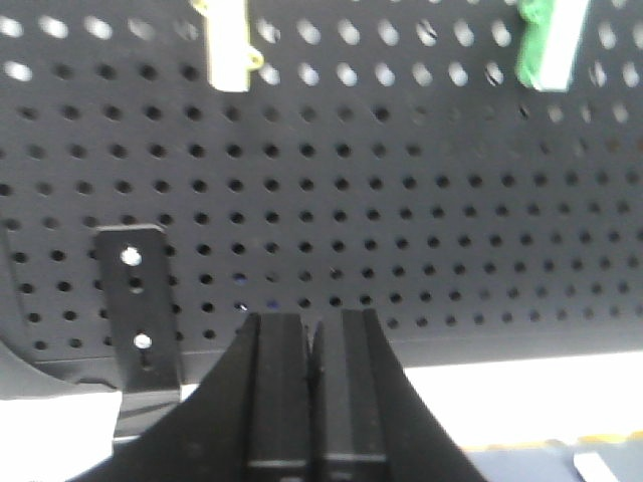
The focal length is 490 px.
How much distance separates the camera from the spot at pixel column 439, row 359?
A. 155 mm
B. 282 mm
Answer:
B
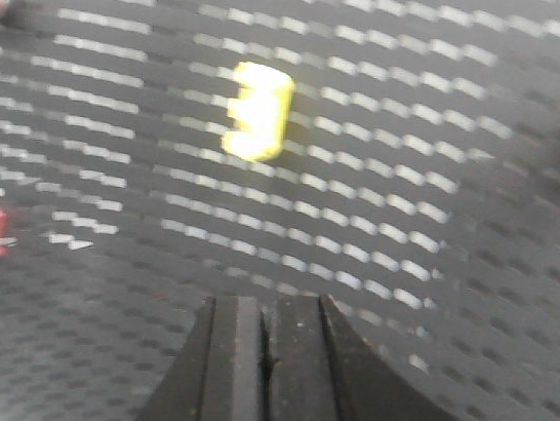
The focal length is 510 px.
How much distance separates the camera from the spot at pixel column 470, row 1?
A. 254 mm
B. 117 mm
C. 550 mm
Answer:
A
